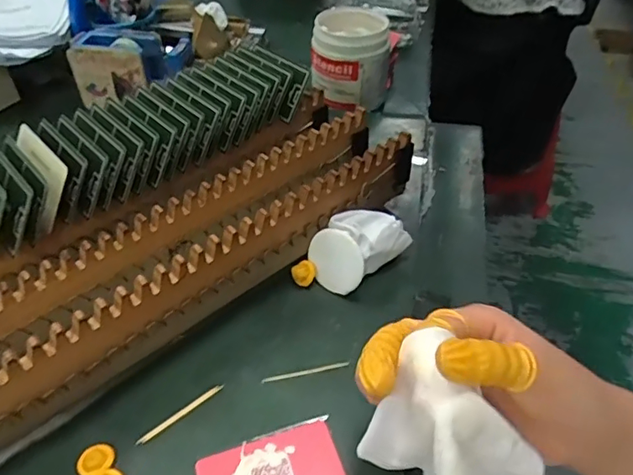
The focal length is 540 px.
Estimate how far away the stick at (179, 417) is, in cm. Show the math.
Opposite edges: (137, 445), (223, 384)
Physical size ≈ 7.1 cm
Size in pixels = sqrt((223 - 137)^2 + (445 - 384)^2) = 105 px
Depth = focal length * physical size / size in pixels = 540 * 7.1 / 105 = 36.5 cm
